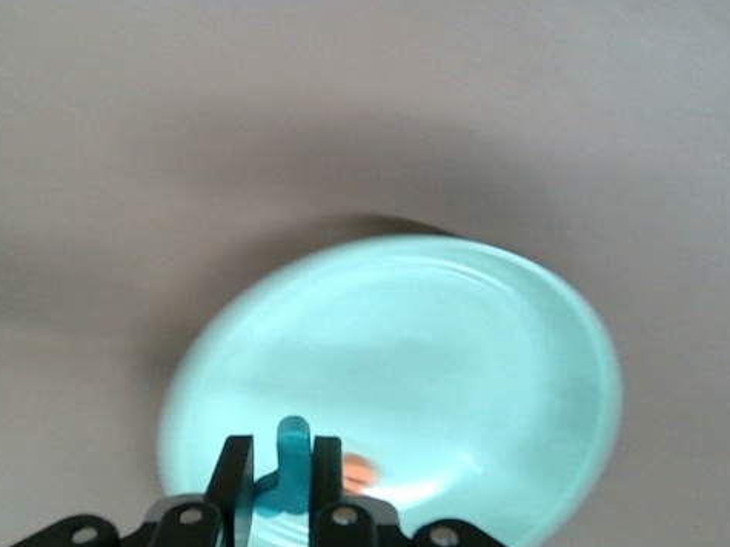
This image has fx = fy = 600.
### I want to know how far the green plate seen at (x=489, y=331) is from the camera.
about 0.272 metres

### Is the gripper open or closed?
Closed on an object

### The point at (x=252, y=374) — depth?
about 0.254 metres

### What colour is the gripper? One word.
Black

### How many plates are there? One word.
One

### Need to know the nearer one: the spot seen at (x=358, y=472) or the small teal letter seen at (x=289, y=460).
the small teal letter

